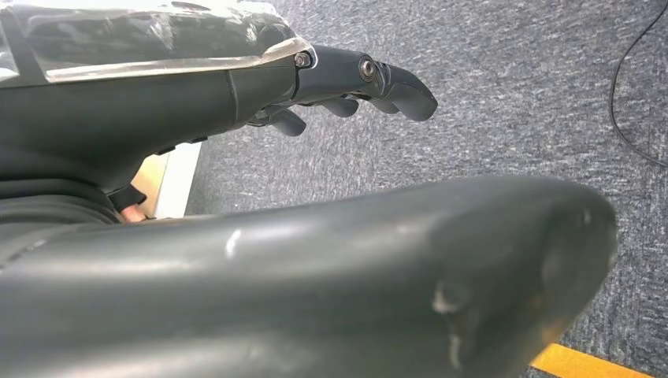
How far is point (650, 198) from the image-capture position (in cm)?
39.5

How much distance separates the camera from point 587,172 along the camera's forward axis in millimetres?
445

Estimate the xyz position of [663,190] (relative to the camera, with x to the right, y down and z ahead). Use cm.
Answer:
(37.9, -0.2, 38.8)

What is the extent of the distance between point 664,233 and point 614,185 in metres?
0.072

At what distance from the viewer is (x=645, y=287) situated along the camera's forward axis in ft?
1.250

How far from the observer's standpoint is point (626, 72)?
44.1 centimetres

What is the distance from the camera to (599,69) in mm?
463

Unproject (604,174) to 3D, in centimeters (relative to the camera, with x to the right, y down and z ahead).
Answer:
(34.5, -2.2, 43.1)

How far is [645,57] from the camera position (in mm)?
430

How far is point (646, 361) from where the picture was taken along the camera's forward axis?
369mm

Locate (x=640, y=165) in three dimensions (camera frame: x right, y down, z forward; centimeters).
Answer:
(37.1, -3.1, 40.8)

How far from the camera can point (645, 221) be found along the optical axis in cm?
39.3

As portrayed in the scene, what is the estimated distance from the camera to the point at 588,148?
45.0cm
